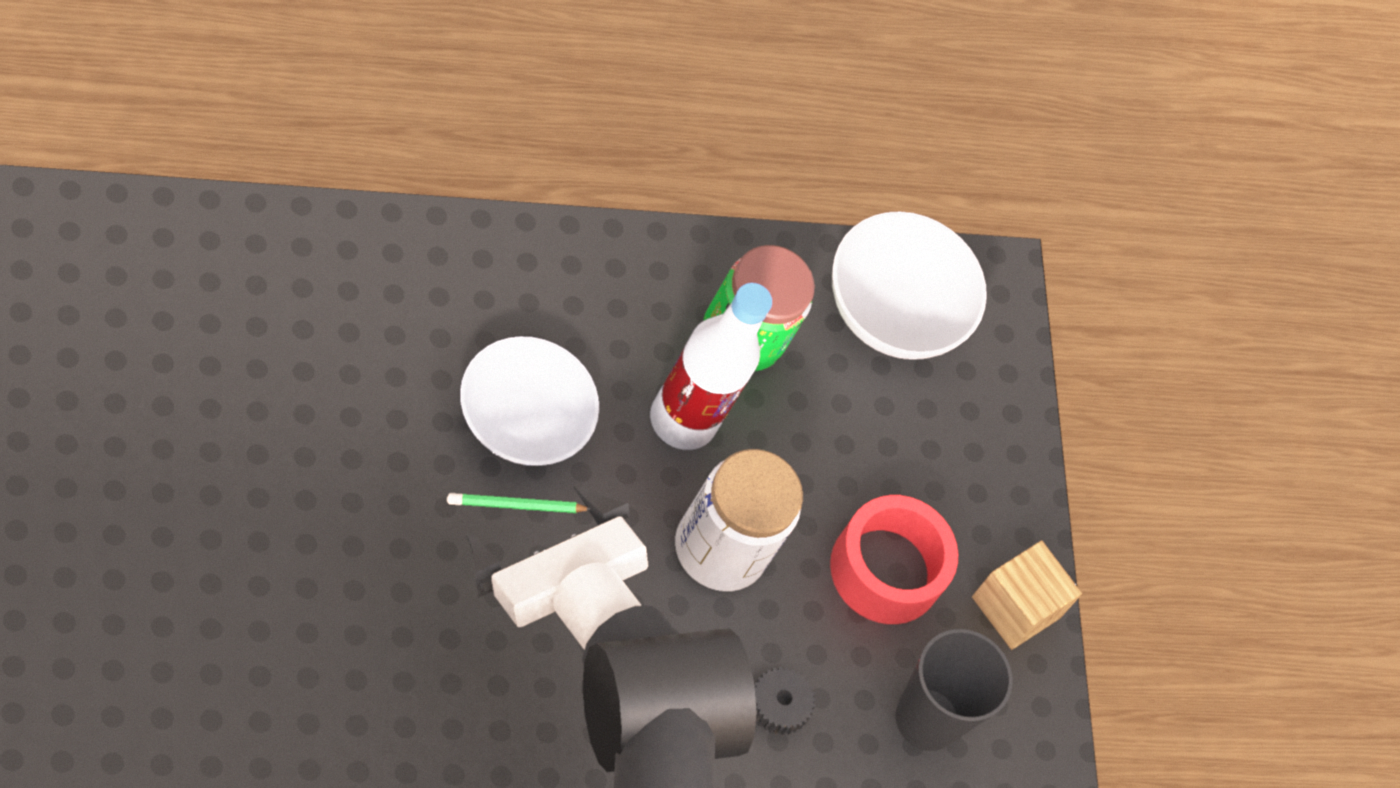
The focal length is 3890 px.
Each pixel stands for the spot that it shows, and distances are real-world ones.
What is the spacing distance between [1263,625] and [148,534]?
1.44 meters

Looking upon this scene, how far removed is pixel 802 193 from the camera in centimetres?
424.2

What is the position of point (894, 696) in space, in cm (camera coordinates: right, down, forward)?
(16.5, 25.7, 330.2)

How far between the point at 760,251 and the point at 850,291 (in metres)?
0.15

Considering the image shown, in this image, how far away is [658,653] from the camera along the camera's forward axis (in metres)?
2.96

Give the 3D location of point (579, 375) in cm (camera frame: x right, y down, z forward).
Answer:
(-10.3, -1.6, 332.5)

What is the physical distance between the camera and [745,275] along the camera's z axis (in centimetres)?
331.8

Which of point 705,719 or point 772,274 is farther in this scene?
point 772,274

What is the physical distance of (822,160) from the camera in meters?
4.27

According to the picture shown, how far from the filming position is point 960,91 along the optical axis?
14.280ft

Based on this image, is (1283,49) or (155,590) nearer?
(155,590)

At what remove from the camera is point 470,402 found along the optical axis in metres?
3.30

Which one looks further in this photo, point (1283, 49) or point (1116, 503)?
point (1283, 49)

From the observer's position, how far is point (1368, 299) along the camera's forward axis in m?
4.37

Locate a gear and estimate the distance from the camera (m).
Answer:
(790, 693), 3.259 m

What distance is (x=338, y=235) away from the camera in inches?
132.09

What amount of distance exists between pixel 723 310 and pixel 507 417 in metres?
0.21

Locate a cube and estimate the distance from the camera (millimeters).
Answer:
[1026,595], 3310 millimeters

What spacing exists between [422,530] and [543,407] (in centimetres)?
16.0
